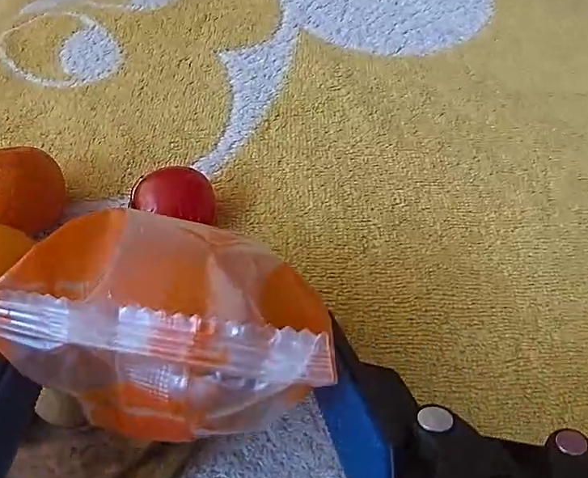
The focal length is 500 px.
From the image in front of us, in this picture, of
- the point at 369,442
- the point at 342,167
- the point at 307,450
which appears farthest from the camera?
the point at 342,167

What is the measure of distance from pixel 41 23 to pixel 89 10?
36 millimetres

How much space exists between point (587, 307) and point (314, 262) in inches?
3.79

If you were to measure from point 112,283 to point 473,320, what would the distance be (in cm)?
11.0

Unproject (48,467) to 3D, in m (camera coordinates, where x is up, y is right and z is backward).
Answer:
(-0.058, -0.057, -0.102)

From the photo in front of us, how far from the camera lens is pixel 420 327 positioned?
0.483 feet

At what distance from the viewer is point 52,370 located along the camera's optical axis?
0.08 metres

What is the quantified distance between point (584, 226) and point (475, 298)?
5.7cm

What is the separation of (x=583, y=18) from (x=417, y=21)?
0.12m

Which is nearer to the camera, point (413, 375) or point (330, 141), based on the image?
point (413, 375)

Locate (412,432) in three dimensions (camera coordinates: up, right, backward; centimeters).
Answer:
(-3.4, 2.2, -8.3)

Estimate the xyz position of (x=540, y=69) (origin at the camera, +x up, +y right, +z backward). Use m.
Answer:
(0.079, 0.128, -0.218)

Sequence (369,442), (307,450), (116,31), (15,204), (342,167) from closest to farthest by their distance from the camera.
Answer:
(369,442), (307,450), (15,204), (342,167), (116,31)

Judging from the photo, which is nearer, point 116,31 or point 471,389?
point 471,389

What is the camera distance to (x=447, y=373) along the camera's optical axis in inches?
5.42

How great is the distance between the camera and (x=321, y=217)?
17.5 centimetres

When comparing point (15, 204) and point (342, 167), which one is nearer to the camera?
point (15, 204)

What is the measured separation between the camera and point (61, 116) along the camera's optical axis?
0.22 m

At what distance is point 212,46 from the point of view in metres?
0.25

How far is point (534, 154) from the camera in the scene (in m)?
0.18

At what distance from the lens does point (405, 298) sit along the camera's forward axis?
0.15 m

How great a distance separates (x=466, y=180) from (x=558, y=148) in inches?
1.98

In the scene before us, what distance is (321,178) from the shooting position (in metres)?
0.18
